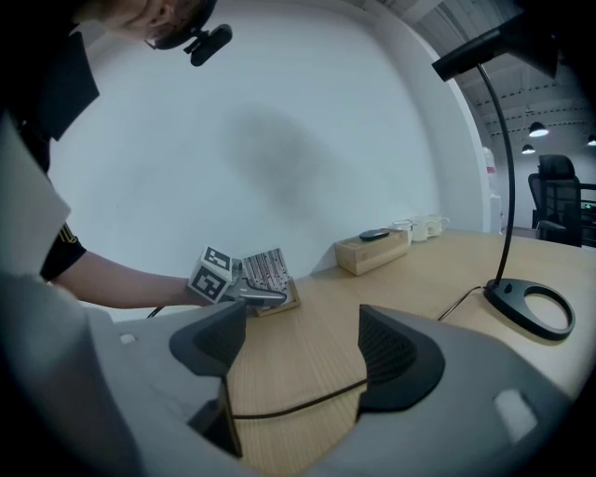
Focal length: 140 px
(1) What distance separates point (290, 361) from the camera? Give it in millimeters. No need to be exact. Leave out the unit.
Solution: 163
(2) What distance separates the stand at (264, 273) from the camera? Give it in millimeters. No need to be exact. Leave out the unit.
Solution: 263
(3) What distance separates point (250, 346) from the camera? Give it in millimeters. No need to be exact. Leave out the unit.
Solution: 197
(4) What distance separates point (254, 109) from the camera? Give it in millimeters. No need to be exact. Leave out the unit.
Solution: 341
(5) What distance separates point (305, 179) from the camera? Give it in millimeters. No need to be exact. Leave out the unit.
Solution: 408
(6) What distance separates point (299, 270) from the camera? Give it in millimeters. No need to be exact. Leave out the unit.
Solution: 430
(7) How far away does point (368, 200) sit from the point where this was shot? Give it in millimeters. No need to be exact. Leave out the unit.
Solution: 473
